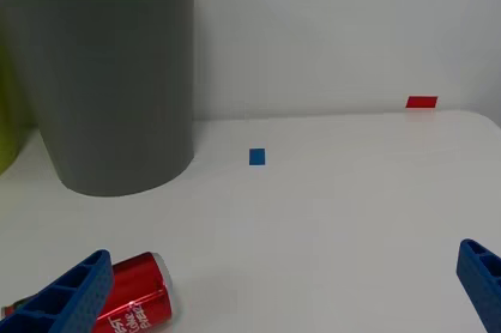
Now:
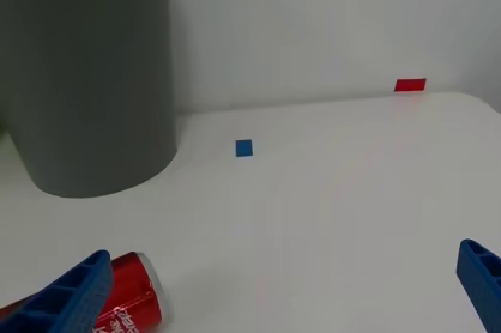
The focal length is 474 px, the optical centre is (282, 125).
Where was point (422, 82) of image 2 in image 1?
[433, 99]
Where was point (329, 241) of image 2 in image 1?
[331, 251]
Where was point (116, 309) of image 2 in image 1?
[131, 303]
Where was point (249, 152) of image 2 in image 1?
[262, 161]
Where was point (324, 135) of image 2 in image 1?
[334, 148]
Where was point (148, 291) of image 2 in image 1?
[160, 289]
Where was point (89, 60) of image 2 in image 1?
[116, 71]
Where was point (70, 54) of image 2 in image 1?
[99, 65]
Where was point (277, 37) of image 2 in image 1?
[294, 51]
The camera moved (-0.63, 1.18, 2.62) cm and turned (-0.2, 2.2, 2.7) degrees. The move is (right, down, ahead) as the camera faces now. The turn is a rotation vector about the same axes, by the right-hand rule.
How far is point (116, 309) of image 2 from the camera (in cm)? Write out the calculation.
In image 1: (131, 303)
Lens distortion: small
Without the rotation = (131, 303) rotated by (0.2, -2.2, -2.7) degrees = (120, 311)
Parallax in x = 120 - 116 = 4 px, too small to triangulate
Depth by eye ≈ 28.9 cm
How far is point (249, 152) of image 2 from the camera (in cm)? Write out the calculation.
In image 1: (262, 161)
Lens distortion: small
Without the rotation = (262, 161) rotated by (0.2, -2.2, -2.7) degrees = (245, 161)
Parallax in y = 161 - 152 = 9 px, too small to triangulate
Depth by eye ≈ 53.3 cm
